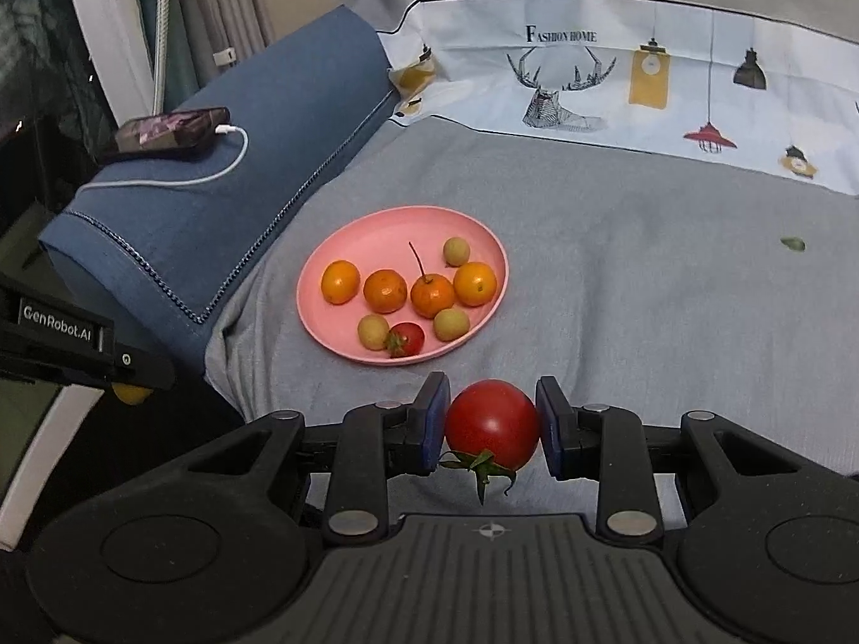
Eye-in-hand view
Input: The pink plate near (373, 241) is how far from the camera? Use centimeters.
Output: I'd estimate 48.7 centimeters.
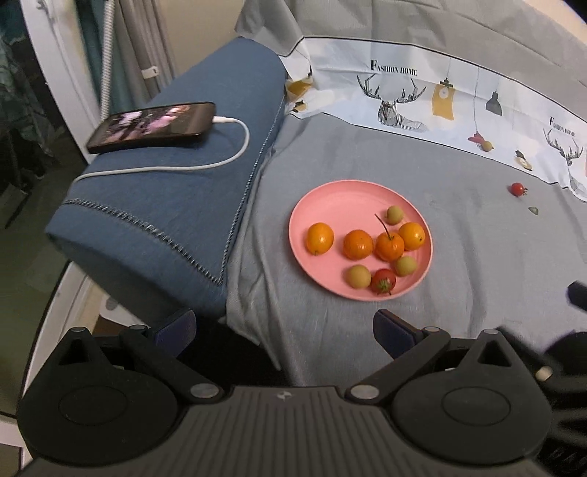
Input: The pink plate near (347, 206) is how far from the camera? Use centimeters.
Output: I'd estimate 40.0 centimeters.
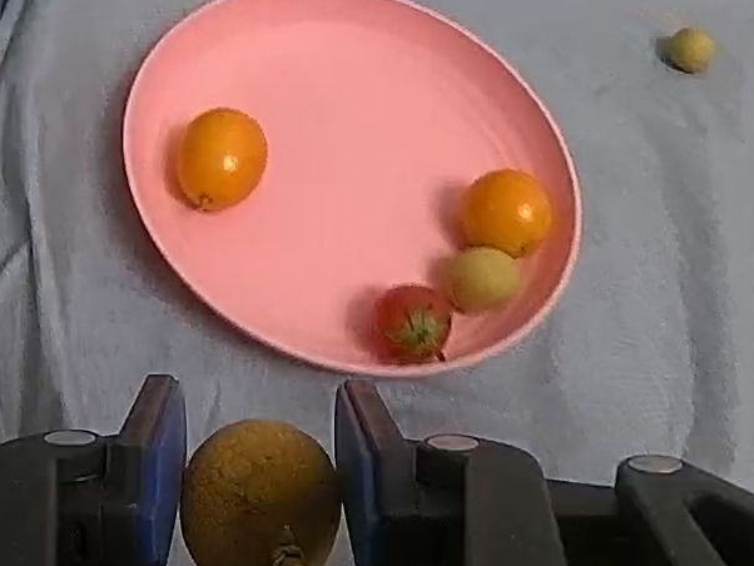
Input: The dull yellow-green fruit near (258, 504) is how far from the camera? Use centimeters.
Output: I'd estimate 12.8 centimeters.
